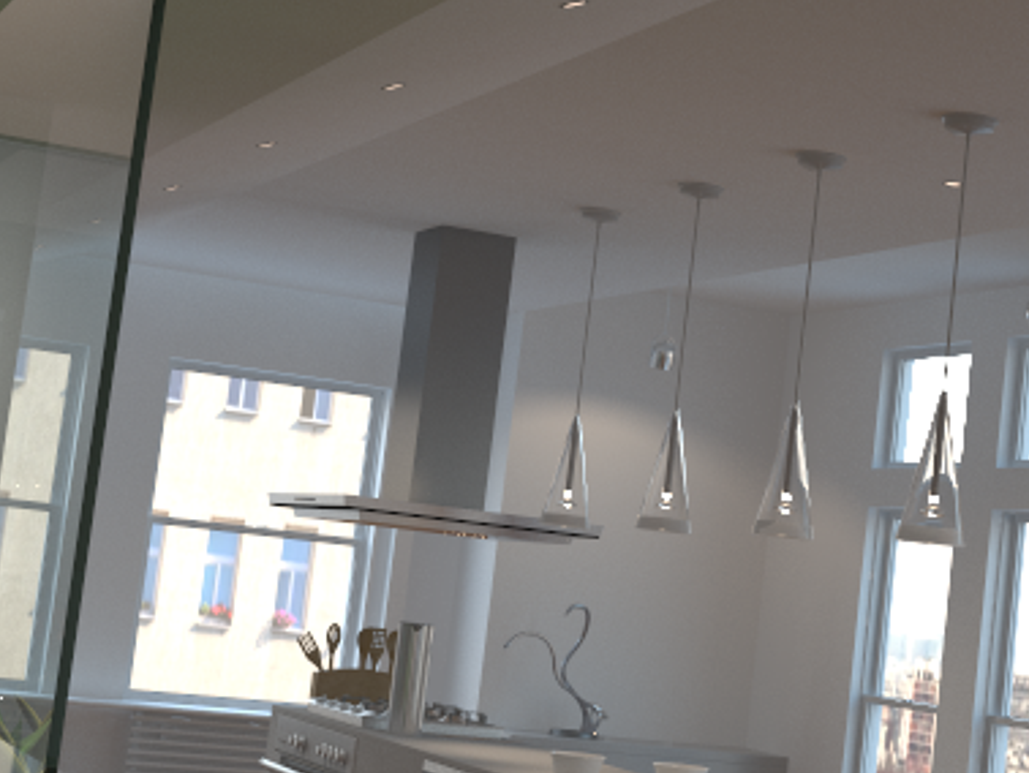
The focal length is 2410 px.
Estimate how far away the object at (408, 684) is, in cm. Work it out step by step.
Opposite edges: (417, 621), (404, 734)
Real size ≈ 36.7 cm
Apparent size = sqrt((417 - 404)^2 + (734 - 621)^2) = 114 px
Depth = focal length * real size / apparent size = 2410 * 36.7 / 114 = 775.9 cm
